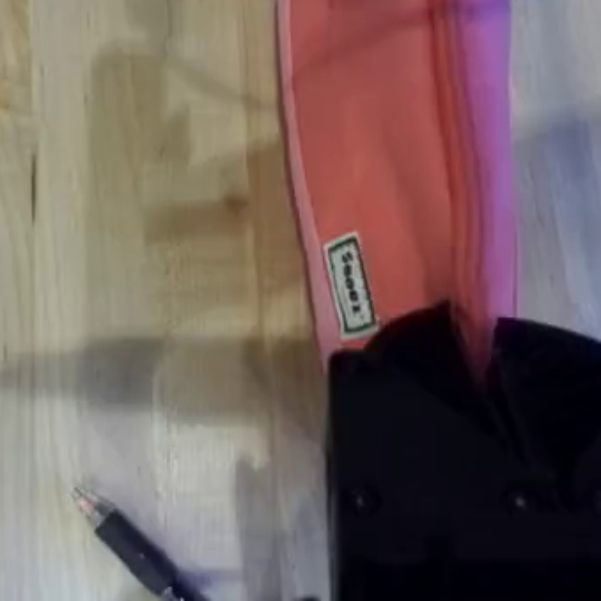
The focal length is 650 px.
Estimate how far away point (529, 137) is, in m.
0.301
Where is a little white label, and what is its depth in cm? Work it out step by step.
Location: (343, 249)
Endpoints: (340, 237), (360, 336)
Size in pixels = sqrt((360 - 340)^2 + (336 - 237)^2) = 101 px
True size ≈ 3.6 cm
Distance = focal length * true size / size in pixels = 650 * 3.6 / 101 = 23.2 cm
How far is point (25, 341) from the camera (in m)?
0.260
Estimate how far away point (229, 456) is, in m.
0.258
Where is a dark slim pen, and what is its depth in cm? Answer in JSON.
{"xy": [149, 564], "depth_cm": 24.0}
